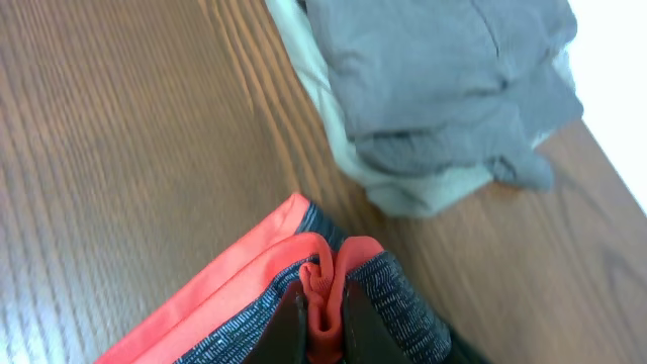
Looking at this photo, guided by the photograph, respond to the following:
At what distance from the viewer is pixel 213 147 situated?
0.661ft

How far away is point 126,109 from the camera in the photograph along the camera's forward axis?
0.624 feet

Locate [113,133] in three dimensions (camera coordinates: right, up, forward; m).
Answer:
(-0.120, 0.027, 0.183)

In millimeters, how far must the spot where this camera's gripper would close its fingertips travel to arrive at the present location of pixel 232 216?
111

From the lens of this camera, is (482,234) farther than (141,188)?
Yes

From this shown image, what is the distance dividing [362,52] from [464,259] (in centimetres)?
16.3

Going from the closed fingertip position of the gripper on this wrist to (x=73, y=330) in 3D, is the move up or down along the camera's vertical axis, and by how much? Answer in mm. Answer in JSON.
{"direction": "down", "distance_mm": 34}

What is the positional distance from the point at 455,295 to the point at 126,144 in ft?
0.754

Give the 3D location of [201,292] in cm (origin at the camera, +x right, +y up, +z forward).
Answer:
(-6.5, -5.7, 17.0)

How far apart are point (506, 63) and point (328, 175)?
0.566ft

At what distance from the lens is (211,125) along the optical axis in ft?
0.674

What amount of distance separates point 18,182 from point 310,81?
173mm

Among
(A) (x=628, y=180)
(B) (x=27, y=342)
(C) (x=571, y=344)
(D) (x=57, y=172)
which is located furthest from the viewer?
(A) (x=628, y=180)

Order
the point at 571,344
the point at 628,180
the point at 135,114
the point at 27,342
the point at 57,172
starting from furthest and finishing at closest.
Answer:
1. the point at 628,180
2. the point at 571,344
3. the point at 135,114
4. the point at 57,172
5. the point at 27,342

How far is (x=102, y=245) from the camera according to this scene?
16.4 cm

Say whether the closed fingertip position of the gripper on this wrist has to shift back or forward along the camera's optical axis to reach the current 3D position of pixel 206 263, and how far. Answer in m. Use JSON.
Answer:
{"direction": "forward", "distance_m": 0.083}

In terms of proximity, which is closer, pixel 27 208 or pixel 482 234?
pixel 27 208

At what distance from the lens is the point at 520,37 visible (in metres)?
0.265

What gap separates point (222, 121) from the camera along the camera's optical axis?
20.9 centimetres

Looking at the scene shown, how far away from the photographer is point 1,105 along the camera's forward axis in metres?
0.168

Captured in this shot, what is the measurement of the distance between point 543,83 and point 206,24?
0.286m

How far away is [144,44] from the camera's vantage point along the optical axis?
207 mm

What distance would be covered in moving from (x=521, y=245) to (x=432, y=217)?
8.7 cm

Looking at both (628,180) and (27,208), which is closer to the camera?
(27,208)

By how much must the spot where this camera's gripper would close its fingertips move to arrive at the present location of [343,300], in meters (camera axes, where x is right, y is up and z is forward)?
(0.005, 0.004, -0.013)

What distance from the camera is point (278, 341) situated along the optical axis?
0.061 m

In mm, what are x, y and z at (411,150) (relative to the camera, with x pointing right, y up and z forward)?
(53, 20, 204)
